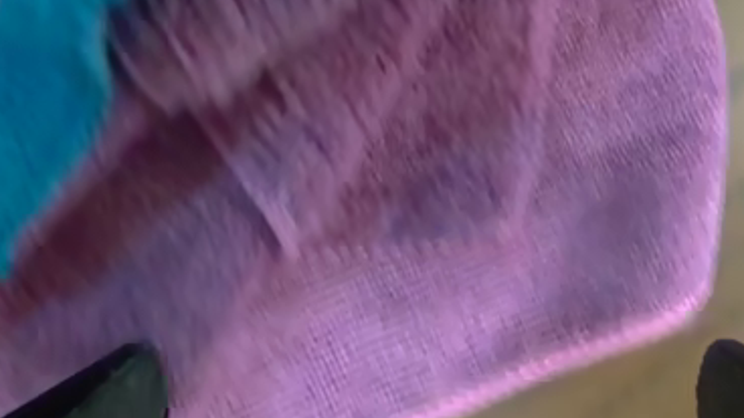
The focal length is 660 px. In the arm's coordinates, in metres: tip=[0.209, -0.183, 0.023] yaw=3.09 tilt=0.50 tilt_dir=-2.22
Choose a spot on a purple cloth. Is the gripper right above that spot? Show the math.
Purple cloth: at (449, 176)
Where the gripper would land: (371, 331)
Offset right in the image ≈ 0.014 m
Offset up in the image ≈ 0.030 m
Image right, in the arm's axes = (cos(yaw), sin(yaw)) = (cos(3.09), sin(3.09)) = (-0.999, 0.052)
Image up, in the arm's axes = (-sin(yaw), cos(yaw)) = (-0.052, -0.999)
Move = offset right × image right + offset up × image up = 0.014 × (-0.999, 0.052) + 0.030 × (-0.052, -0.999) = (-0.016, -0.029) m
Goal = tip + move = (0.209, -0.183) + (-0.016, -0.029) = (0.193, -0.212) m
Distance to move = √((-0.016)² + (-0.029)²) = 0.033 m
Lined up (within 0.02 m)? 0.033 ≥ 0.02, so no
